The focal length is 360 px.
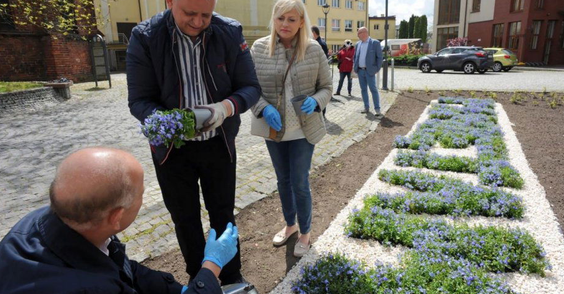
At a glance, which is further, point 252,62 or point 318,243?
point 318,243

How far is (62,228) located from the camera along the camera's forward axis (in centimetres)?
127

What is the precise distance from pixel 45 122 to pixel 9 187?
4536 millimetres

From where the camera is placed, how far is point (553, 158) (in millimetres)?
5688

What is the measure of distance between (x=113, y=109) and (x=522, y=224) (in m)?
10.2

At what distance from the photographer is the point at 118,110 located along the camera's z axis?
10.2 m

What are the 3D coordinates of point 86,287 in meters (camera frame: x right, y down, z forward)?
(-0.64, 0.46, 1.18)

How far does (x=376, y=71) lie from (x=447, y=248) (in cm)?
650

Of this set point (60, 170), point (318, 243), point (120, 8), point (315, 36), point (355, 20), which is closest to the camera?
point (60, 170)

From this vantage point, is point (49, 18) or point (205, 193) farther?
point (49, 18)

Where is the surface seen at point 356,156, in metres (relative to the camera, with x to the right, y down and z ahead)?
(1.28, 0.17, 6.16)

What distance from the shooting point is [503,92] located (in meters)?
12.2

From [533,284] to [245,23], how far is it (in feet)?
125

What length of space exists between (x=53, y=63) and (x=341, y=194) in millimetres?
15936

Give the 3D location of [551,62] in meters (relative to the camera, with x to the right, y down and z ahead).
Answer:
(22.58, -7.07, 29.66)

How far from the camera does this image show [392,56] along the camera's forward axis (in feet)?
123

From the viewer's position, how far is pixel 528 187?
15.0ft

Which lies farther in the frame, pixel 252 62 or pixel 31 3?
pixel 31 3

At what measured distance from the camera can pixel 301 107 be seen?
2838 mm

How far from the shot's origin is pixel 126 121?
8.81 m

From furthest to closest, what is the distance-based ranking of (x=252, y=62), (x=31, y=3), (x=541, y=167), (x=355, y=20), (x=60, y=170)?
(x=355, y=20)
(x=31, y=3)
(x=541, y=167)
(x=252, y=62)
(x=60, y=170)

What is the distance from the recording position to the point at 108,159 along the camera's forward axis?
1.32 meters

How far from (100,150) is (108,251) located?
55cm
